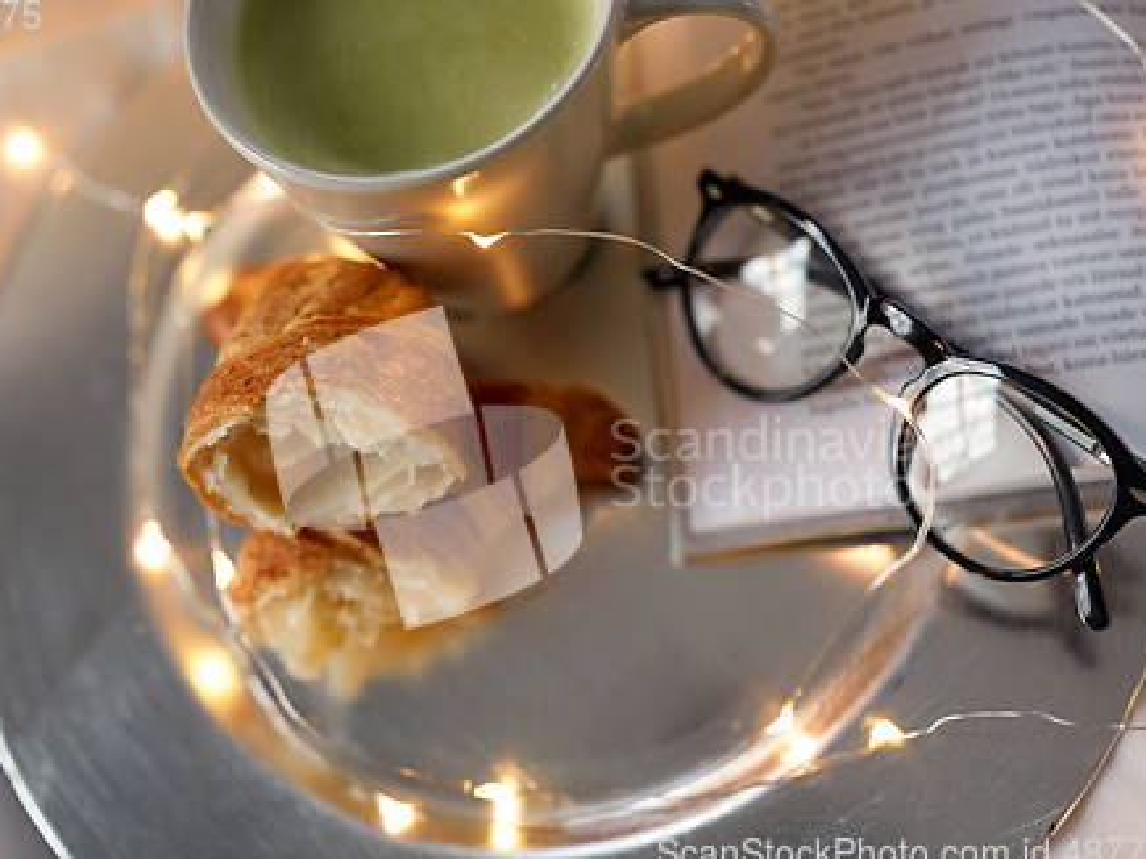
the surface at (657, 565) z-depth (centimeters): 29.5
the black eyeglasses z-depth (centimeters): 28.6
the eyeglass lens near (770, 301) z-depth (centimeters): 30.8
